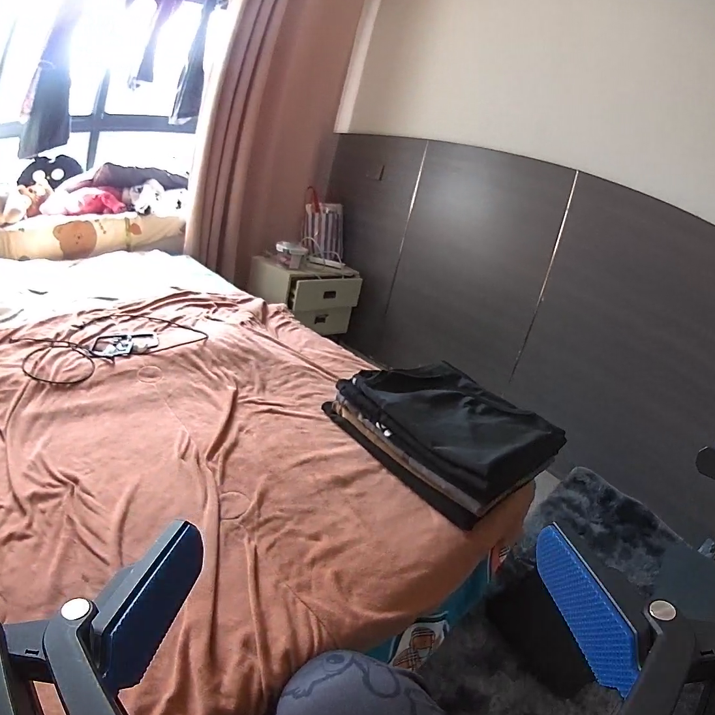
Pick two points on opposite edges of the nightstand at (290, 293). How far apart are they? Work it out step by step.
Physical size ≈ 53.4 cm
Endpoints: (248, 288), (355, 303)
Apparent size = √((355 − 248)² + (303 − 288)²) = 108 px
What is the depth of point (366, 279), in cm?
192.1
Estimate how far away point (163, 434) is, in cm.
61.1
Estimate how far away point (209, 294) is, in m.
1.148
